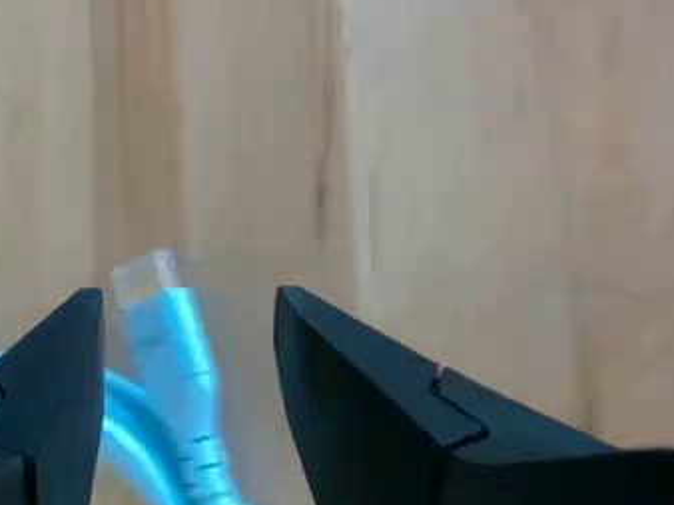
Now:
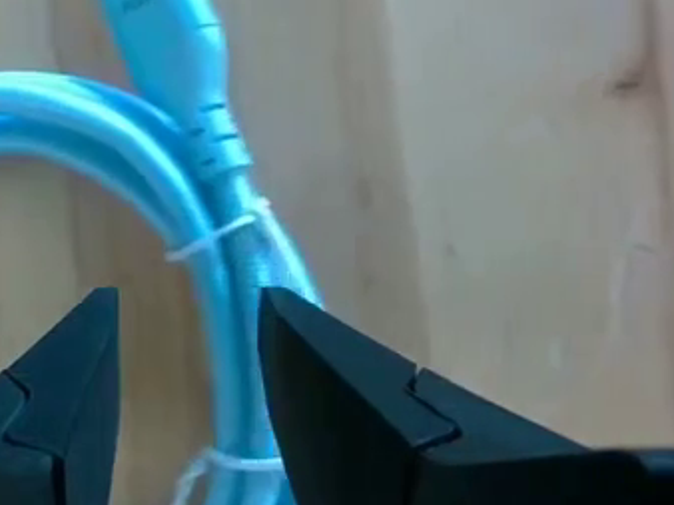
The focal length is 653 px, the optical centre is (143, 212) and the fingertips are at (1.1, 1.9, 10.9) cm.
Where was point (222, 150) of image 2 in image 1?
[205, 477]
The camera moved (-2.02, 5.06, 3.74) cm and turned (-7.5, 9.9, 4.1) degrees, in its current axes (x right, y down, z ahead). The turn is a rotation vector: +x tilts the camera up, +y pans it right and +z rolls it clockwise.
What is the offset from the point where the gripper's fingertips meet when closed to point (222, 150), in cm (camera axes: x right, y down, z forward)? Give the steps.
Match in image 1: (205, 477)
Lens distortion: small
Without the rotation = (205, 477) rotated by (7.5, -9.9, -4.1) degrees = (107, 380)
Shift in y = 380 - 150 = 230 px
Pixels from centre = 380 - 212 = 168 px
Depth = (focal length * move down - pixels from centre * move ahead) / shift = (653 * 5.06 - 168 * 3.74) / 230 = (3304.18 - 628.32) / 230 = 2675.86 / 230 = 11.6 cm
Right of the camera = (x - centre x) * depth / focal length = (222 - 143) * 11.6 / 653 = 1.4 cm
Down from the camera = (y - centre y) * depth / focal length = (150 - 212) * 11.6 / 653 = -1.1 cm
Offset = (right, down, depth) - fingertips = (1.4, -1.1, 11.6) - (1.1, 1.9, 10.9) = (0.3, -3.0, 0.7) cm
Would closing now pinch that exact spot? no
